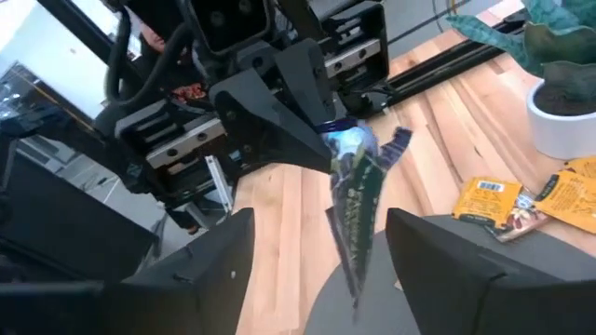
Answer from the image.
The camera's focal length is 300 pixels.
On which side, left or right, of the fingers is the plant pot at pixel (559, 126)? For the plant pot at pixel (559, 126), it's right.
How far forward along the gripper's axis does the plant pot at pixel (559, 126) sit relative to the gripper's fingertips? About 25.4 centimetres along the axis.
